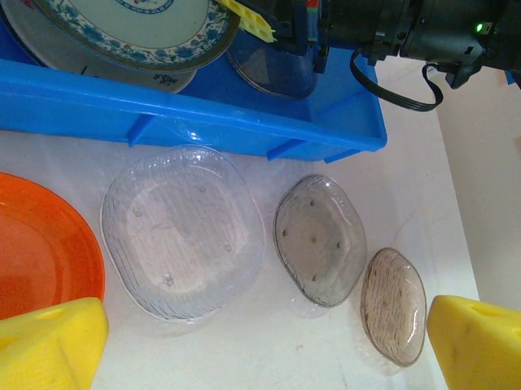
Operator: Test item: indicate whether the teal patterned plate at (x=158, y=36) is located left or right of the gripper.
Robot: left
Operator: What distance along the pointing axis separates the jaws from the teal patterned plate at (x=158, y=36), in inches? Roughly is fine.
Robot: 8
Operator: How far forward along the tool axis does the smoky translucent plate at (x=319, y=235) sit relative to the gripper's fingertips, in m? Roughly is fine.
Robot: 0.26
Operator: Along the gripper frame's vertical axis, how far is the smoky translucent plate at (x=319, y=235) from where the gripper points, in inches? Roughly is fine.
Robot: down 6
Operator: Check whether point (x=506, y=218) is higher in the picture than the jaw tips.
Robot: yes
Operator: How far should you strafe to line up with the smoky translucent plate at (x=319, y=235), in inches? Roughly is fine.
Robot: right 3
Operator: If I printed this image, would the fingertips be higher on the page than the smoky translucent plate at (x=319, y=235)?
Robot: no
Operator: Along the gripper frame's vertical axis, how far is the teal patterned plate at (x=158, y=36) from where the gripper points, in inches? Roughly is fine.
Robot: up 3
